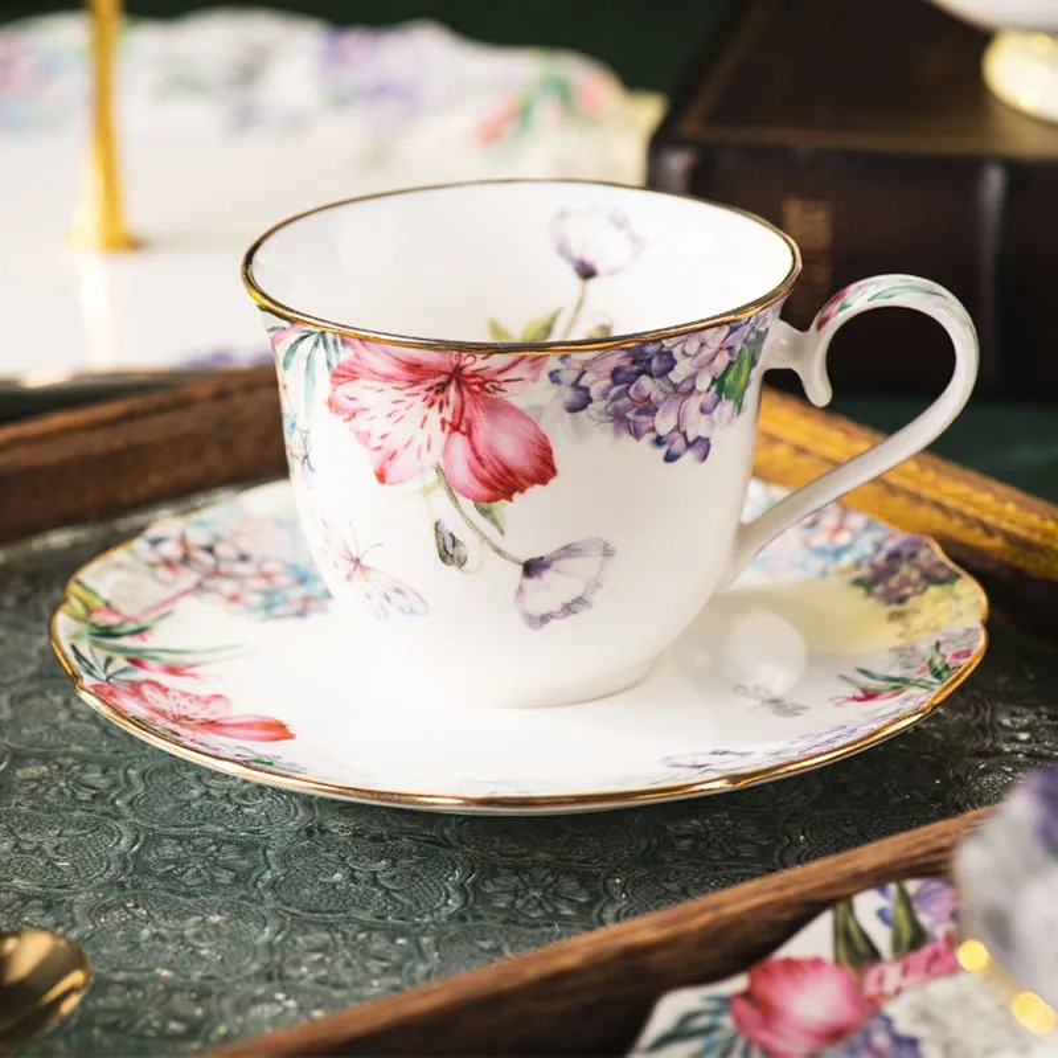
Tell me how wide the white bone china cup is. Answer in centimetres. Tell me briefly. 11.2cm
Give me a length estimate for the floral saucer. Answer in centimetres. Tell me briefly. Probably 15.1cm.
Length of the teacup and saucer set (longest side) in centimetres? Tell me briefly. That's around 14.6cm.
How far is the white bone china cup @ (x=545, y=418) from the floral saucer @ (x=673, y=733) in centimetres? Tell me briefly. They're about 5.6cm apart.
